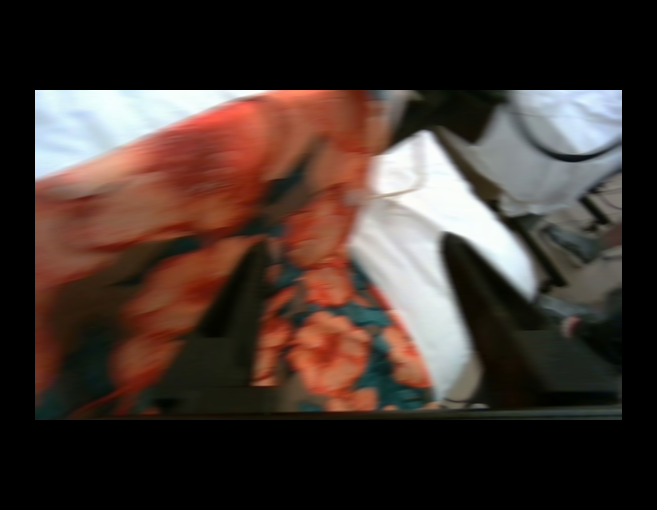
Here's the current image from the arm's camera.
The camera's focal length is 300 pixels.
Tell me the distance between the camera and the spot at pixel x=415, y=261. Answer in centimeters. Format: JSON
{"result_cm": 47.5}

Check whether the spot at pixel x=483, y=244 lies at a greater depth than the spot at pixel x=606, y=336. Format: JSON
{"result": true}

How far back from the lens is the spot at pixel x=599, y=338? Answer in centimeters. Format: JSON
{"result_cm": 36.5}

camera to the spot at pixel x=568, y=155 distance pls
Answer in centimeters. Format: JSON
{"result_cm": 80.3}

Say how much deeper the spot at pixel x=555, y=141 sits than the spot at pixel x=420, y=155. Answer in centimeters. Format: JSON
{"result_cm": 24.9}

